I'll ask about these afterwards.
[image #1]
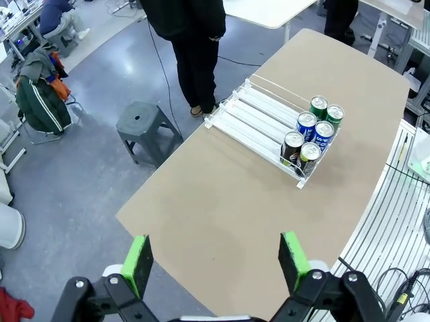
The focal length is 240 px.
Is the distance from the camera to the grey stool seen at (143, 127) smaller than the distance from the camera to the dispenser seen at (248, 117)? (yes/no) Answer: No.
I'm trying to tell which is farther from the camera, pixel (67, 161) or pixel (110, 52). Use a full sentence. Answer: Comparing pixel (67, 161) with pixel (110, 52), the object at greater depth is pixel (110, 52).
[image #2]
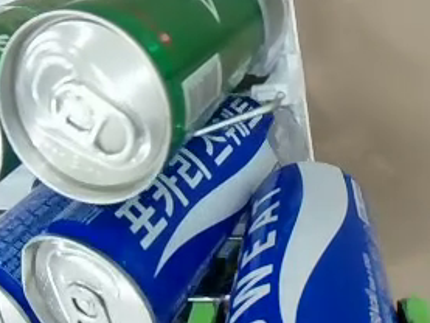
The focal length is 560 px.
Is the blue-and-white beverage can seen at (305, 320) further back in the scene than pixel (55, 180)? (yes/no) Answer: No.
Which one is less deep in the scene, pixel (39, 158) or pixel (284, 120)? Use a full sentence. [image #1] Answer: Depth-wise, of pixel (39, 158) and pixel (284, 120), the nearer is pixel (284, 120).
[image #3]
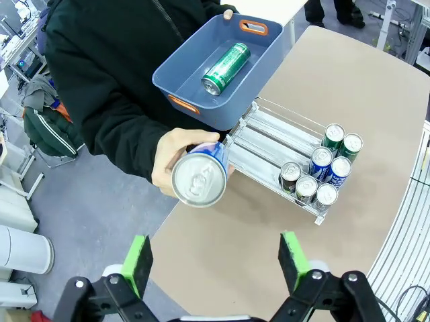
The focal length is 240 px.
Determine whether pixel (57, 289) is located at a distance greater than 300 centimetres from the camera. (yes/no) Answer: No.
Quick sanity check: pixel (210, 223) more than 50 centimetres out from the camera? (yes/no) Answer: Yes.
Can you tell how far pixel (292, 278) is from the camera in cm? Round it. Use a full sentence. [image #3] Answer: Looking through the camera, pixel (292, 278) is about 11 centimetres away.
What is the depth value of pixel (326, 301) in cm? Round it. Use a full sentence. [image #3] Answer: Relative to the camera, pixel (326, 301) sits at a depth of 9 centimetres.
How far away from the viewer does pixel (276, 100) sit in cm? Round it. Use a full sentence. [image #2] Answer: The depth of pixel (276, 100) is 24 centimetres.
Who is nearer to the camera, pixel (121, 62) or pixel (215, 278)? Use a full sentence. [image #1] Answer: Looking at pixel (121, 62) and pixel (215, 278), the camera sits closer to pixel (215, 278).
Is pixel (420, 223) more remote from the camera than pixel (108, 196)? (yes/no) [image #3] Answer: No.
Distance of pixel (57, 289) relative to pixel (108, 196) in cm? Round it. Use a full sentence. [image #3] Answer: The 3D distance between pixel (108, 196) and pixel (57, 289) comes to 106 centimetres.
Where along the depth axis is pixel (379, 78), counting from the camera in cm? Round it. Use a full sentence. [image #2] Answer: Measured from the camera, pixel (379, 78) is 26 centimetres away.
